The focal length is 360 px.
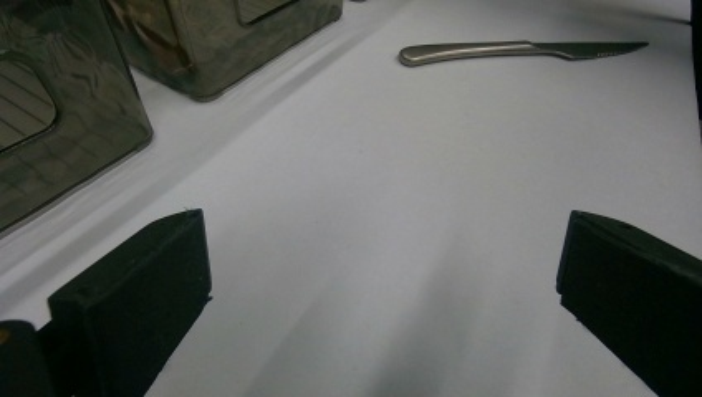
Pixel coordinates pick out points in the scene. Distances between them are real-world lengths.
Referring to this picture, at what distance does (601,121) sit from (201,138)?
24.6 centimetres

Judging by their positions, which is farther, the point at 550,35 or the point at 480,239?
the point at 550,35

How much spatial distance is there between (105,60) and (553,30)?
1.094ft

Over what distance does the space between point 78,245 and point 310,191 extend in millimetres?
97

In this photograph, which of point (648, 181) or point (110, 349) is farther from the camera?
point (648, 181)

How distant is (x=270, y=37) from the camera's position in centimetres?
22.3

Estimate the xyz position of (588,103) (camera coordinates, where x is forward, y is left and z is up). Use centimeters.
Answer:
(24.3, -16.2, 6.5)

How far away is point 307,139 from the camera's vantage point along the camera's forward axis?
0.20 metres

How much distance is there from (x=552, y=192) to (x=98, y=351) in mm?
197

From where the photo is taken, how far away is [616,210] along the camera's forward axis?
18.3 cm

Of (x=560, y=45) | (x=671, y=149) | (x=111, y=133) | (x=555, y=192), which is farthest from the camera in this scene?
(x=560, y=45)

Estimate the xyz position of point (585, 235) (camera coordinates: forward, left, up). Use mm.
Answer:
(77, -51, -8)

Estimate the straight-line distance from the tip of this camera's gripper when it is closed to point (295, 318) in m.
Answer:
0.05

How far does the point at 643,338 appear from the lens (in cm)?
6.7

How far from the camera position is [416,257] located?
0.15 meters

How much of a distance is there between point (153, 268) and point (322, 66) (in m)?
0.20

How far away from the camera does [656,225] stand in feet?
0.59

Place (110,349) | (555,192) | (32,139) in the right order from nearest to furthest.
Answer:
1. (110,349)
2. (32,139)
3. (555,192)

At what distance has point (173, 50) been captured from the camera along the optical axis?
184mm

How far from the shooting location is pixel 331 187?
6.89 inches

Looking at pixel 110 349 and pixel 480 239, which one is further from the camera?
pixel 480 239

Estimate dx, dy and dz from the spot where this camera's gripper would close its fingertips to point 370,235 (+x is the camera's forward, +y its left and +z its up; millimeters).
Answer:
(46, 1, -9)

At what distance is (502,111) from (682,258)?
18.1cm

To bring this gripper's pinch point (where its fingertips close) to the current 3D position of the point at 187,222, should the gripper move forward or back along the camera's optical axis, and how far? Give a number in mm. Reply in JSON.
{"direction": "back", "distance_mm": 35}

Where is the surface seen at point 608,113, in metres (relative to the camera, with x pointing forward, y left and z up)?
(0.238, -0.172, 0.057)

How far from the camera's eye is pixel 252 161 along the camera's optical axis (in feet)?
0.59

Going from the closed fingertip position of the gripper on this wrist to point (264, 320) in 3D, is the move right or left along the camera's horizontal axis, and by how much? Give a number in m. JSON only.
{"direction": "left", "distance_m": 0.042}
